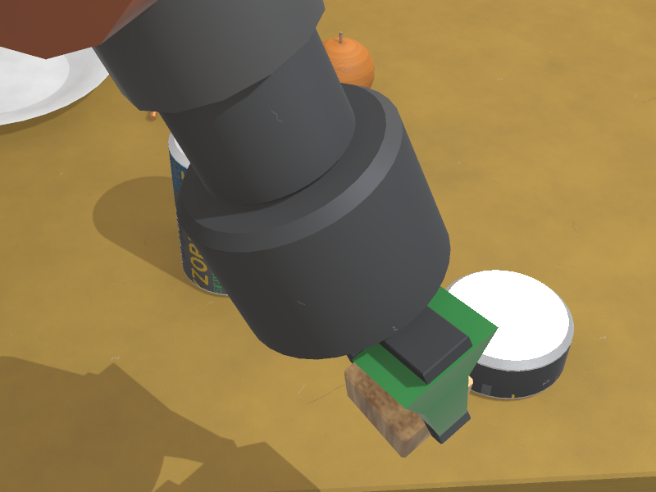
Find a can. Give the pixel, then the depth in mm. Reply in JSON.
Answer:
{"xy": [520, 334], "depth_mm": 558}

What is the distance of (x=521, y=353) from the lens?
547 millimetres

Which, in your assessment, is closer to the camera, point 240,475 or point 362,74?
point 240,475

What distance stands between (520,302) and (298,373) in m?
0.146

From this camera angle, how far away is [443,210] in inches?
27.49

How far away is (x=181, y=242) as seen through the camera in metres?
0.615

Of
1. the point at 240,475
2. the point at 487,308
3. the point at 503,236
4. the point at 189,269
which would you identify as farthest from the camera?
the point at 503,236

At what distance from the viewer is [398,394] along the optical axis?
30.9cm

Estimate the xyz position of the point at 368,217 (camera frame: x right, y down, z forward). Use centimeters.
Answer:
(1.3, -0.9, 28.5)

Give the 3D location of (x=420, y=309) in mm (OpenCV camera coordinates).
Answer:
(32, 22, 316)

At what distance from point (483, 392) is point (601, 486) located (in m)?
0.086

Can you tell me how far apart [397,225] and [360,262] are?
17mm

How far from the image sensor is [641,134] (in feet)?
2.551

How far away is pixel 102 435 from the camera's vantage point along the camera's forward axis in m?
0.539

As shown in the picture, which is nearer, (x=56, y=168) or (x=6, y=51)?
(x=56, y=168)

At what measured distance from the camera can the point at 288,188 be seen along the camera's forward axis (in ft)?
0.929

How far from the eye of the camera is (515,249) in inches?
26.26

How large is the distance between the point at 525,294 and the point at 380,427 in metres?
0.221
